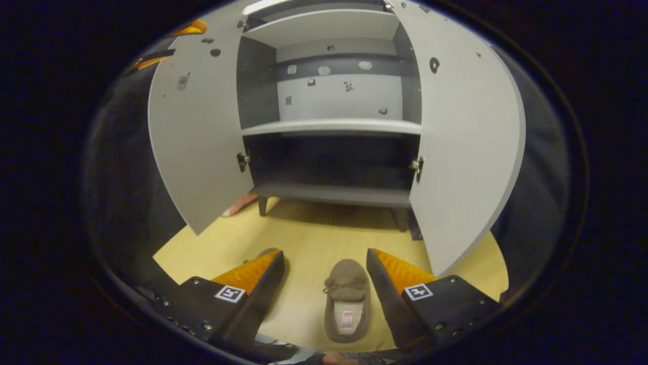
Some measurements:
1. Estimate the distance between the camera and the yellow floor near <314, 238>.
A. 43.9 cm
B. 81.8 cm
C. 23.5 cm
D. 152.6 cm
A. 43.9 cm
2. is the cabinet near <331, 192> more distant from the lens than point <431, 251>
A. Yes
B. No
A. Yes
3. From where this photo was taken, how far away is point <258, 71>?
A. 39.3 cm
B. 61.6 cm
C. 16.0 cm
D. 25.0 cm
A. 39.3 cm
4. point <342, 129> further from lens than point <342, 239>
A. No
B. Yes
A. No
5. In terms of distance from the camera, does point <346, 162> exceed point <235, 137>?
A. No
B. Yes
B. Yes
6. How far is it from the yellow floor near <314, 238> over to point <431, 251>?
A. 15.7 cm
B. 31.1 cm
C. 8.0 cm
B. 31.1 cm
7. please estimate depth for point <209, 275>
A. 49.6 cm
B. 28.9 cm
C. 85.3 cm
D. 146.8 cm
B. 28.9 cm
